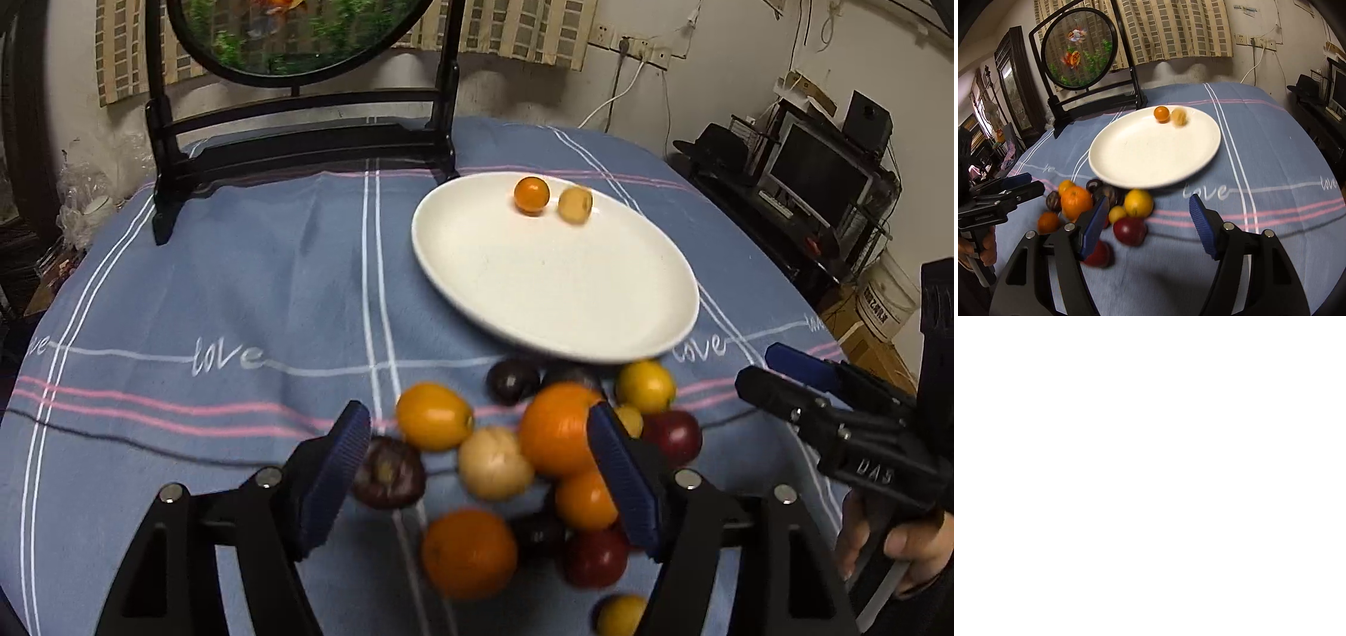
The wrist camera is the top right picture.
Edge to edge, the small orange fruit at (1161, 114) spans 3.7 cm.
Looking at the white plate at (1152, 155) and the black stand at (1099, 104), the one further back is the black stand.
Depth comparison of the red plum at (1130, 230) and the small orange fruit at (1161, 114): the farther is the small orange fruit.
